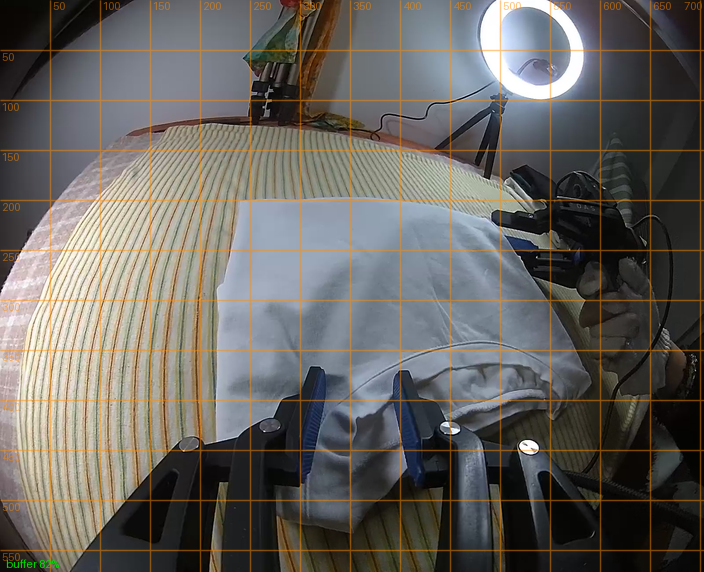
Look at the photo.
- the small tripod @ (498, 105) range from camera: 38.5 centimetres.
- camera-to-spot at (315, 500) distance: 8.1 centimetres.
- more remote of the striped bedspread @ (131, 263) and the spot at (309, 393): The striped bedspread @ (131, 263).
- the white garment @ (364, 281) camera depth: 15.0 centimetres.
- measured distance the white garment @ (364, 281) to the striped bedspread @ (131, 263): 16.2 centimetres.
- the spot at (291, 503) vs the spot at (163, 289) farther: The spot at (163, 289).
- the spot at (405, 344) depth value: 13.9 centimetres.
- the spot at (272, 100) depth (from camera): 33.4 centimetres.
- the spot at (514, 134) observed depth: 49.7 centimetres.
